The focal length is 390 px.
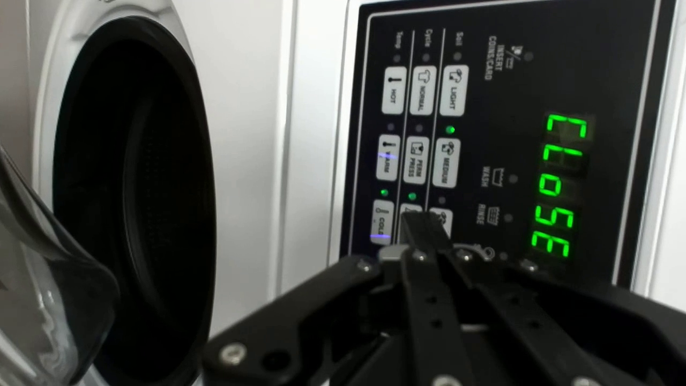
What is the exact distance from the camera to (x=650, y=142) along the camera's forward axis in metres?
0.160

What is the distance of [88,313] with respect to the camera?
1.299 ft

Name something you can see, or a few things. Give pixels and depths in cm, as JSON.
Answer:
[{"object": "pale buttons", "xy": [416, 160], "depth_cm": 21.2}]

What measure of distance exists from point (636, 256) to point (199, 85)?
1.031 ft

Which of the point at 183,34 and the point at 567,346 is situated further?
the point at 183,34

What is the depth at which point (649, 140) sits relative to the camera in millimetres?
160

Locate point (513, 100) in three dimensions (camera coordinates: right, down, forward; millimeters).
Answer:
(78, -44, 186)

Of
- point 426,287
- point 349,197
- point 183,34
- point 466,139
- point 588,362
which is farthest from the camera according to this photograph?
point 183,34

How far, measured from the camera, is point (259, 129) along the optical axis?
0.274 m

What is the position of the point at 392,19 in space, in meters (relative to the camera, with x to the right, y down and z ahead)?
(0.024, -0.097, 0.217)

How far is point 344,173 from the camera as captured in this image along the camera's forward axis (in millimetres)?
236

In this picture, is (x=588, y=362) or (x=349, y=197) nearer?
(x=588, y=362)

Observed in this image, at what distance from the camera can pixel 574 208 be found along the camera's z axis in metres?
0.174

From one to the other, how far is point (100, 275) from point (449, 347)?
44.9 centimetres

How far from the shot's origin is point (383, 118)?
221 millimetres

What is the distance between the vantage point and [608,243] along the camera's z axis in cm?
16.8

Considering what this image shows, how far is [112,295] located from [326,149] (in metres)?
0.334

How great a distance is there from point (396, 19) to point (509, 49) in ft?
0.210
